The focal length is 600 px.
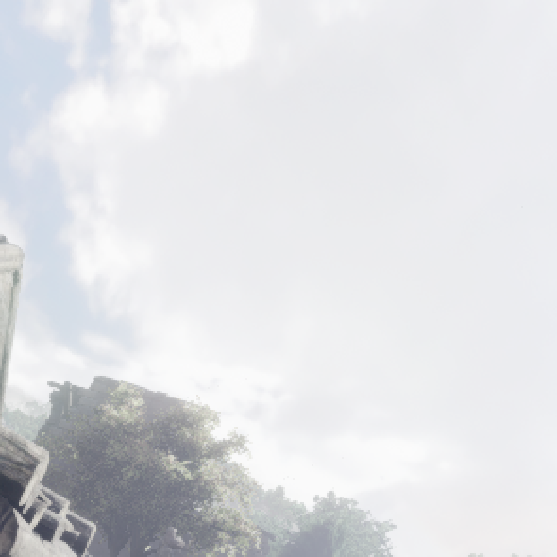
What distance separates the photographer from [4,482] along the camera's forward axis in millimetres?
4472

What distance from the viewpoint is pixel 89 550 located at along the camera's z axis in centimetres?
2465

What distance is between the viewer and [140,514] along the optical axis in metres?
18.9

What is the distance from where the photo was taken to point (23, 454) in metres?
4.60
